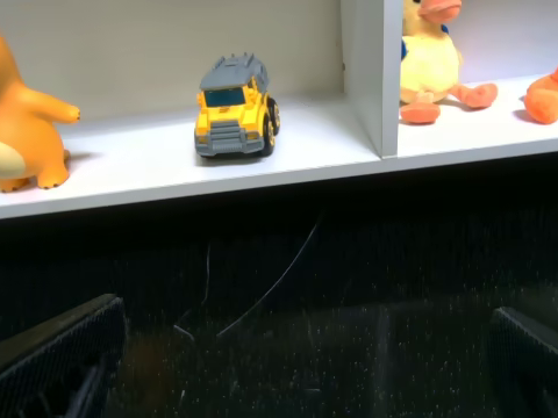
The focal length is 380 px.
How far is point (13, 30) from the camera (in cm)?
40.8
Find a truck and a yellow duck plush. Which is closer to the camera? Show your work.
Truck: pixel (238, 122), depth ≈ 30.1 cm
Yellow duck plush: pixel (431, 59), depth ≈ 33.4 cm
Depths: 30.1 < 33.4
Answer: truck
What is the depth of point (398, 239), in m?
0.357
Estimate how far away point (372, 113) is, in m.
0.307
